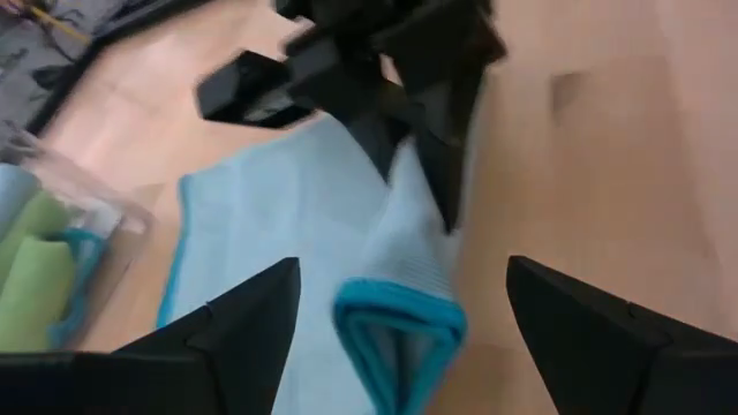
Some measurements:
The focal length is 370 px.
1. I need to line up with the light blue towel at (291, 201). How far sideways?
Left 2.4 inches.
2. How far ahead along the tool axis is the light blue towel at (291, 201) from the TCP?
4.7 inches.
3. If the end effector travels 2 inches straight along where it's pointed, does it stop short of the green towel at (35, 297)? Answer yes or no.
Yes.
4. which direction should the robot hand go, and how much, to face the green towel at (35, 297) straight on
Left 8.8 inches, down 3.0 inches.
